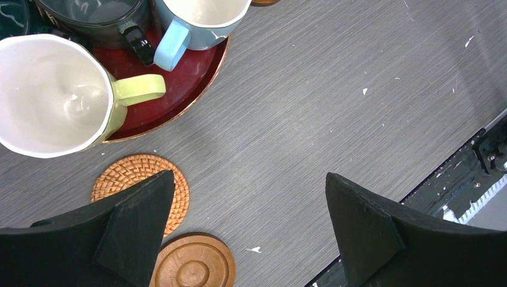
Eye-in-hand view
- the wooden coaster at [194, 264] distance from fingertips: 234 millimeters.
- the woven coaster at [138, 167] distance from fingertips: 199 millimeters.
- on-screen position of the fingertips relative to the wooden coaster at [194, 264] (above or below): Above.
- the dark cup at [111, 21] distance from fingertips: 170 millimeters.
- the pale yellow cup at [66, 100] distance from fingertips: 227 millimeters.
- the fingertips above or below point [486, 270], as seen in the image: Above.
